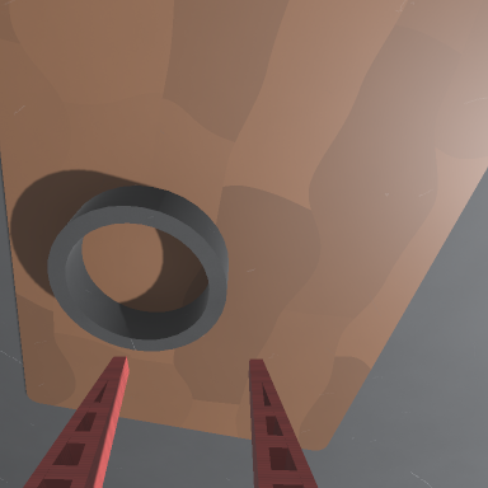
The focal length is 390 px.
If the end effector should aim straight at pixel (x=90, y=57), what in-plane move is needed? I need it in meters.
0.049m left, then 0.071m up.
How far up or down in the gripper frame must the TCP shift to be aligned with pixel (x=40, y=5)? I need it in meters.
0.090m up.
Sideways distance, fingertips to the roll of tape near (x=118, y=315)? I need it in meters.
0.053m left.
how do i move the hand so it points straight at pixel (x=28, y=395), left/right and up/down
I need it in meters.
0.137m left, then 0.163m down.
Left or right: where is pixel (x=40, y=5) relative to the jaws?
Left.
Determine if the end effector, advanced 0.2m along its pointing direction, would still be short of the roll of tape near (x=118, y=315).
Nope.
